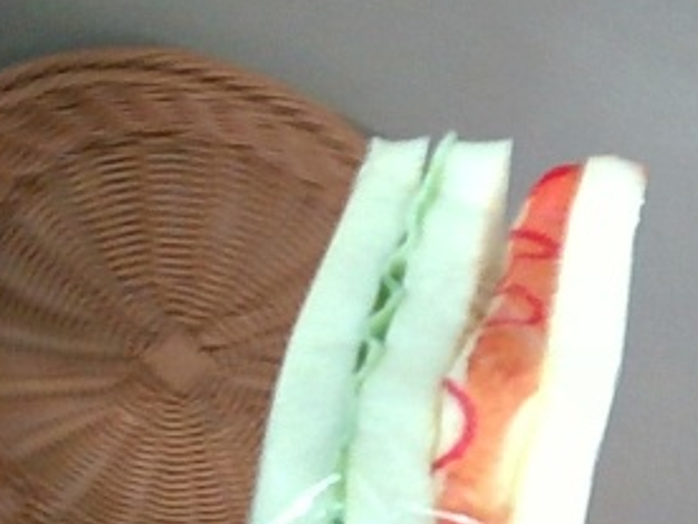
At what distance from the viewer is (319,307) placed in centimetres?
15.1

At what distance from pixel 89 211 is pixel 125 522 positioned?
16.1 cm

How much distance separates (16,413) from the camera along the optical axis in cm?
52.6

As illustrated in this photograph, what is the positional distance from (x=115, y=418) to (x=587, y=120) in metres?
0.276

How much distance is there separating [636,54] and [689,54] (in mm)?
25

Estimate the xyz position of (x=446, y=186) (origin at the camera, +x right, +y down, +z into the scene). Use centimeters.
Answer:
(1.7, -1.3, 16.7)

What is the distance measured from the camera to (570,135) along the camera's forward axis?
0.463m

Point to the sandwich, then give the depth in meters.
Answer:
[448,467], 0.126 meters

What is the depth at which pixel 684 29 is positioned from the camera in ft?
1.460

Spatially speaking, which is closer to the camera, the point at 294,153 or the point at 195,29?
the point at 294,153

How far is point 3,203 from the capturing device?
19.82 inches

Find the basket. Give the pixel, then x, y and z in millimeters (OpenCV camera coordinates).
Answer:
(49,365), at (-144, 52, 516)

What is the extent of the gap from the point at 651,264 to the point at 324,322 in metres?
0.352

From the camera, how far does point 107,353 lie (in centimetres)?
50.8

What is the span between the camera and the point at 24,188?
50.2cm

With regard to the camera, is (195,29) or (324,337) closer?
(324,337)

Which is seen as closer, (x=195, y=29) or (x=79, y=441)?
(x=195, y=29)

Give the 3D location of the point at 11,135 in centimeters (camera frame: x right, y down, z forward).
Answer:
(-14.6, -5.5, 47.4)

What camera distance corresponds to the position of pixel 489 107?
46.8 centimetres
